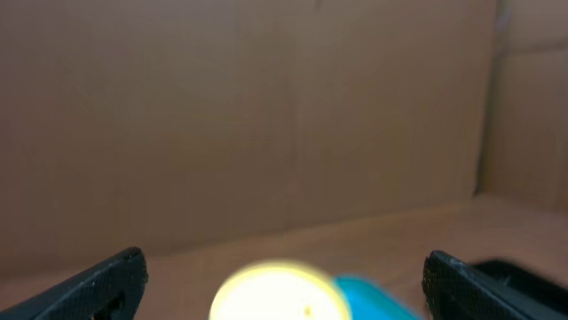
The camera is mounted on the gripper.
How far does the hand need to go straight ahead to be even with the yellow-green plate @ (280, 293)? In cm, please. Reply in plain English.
Along the gripper's pointing direction, the yellow-green plate @ (280, 293) lies ahead of the fingertips by 23.0 centimeters.
